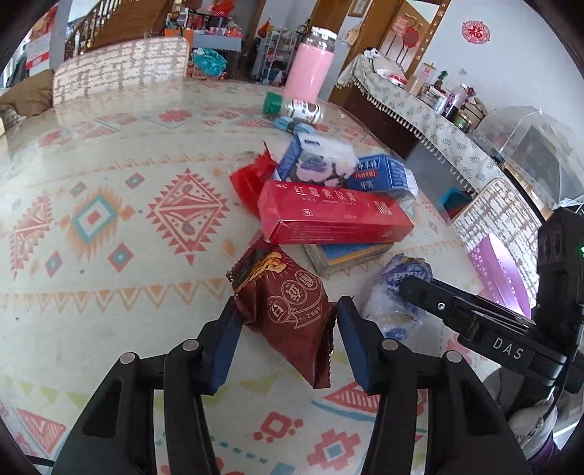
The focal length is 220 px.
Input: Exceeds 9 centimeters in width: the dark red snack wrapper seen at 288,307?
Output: No
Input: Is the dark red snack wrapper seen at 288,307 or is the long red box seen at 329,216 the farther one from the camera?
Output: The long red box
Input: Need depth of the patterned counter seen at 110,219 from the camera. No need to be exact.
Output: About 15 centimeters
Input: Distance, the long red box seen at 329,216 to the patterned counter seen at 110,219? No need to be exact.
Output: About 18 centimeters
